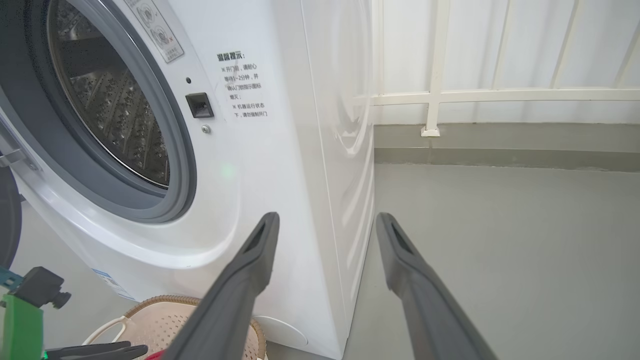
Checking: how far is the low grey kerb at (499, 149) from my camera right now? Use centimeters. roughly 90.5cm
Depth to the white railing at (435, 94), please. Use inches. roughly 38.3in
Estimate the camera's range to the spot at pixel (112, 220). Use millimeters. roughly 418mm
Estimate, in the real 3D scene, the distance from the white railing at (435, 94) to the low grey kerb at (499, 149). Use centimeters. roughly 32.3cm
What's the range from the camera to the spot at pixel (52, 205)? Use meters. roughly 0.423m
